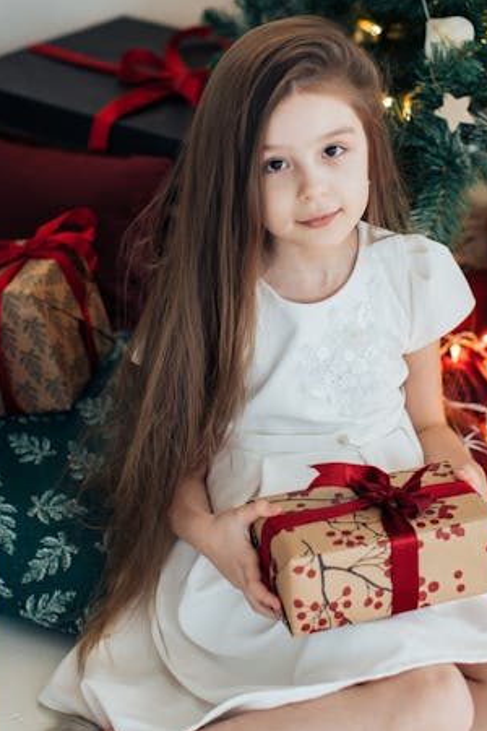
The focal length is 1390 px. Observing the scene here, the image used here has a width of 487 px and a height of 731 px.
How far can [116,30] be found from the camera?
2056 mm

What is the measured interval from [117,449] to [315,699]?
34 centimetres

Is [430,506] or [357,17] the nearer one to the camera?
[430,506]

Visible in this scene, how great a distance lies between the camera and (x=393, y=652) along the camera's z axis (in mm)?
1173

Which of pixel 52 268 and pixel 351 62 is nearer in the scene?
pixel 351 62

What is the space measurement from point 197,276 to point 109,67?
0.72m

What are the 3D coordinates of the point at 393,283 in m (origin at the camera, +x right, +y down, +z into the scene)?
(0.15, -0.08, 1.34)

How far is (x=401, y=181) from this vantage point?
1.44m

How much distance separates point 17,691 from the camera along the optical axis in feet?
4.33

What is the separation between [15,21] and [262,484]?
41.4 inches

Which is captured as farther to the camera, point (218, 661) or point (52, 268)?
point (52, 268)

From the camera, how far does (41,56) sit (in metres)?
1.98

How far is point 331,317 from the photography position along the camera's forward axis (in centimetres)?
131

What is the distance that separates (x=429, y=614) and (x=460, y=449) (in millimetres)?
197

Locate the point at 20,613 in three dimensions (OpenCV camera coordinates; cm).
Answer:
(-22, 24, 136)

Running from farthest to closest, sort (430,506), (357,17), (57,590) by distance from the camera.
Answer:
(357,17)
(57,590)
(430,506)

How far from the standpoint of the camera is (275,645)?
1223mm

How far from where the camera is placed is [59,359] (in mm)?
1510

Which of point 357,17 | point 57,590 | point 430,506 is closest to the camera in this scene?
point 430,506

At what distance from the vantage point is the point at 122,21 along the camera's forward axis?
6.84 feet

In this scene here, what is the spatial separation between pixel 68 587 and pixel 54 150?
624mm

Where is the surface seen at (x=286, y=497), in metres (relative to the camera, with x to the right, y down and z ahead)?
(0.04, 0.11, 1.19)

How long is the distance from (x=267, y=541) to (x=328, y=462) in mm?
153
